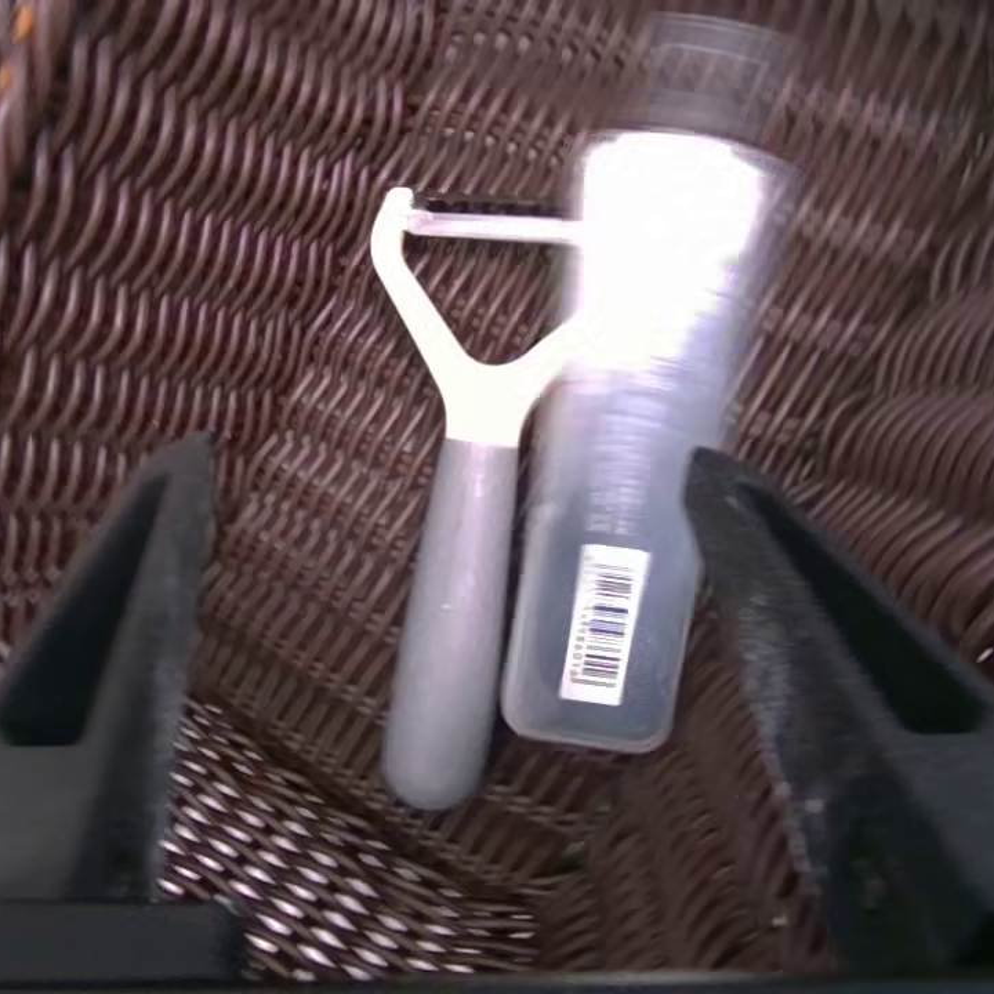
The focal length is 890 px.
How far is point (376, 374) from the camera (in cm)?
23.3
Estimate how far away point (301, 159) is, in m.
0.208
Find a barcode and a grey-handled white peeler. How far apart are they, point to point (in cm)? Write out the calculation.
Barcode: at (606, 606), depth ≈ 18.6 cm
Grey-handled white peeler: at (454, 554), depth ≈ 20.0 cm
Offset in the image plane ≈ 3.2 cm
Depth offset = 20.0 - 18.6 = 1.4 cm
Total distance = √(offset in the image plane² + depth offset²) = √(3.2² + 1.4²) = 3.5 cm
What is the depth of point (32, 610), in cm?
21.4
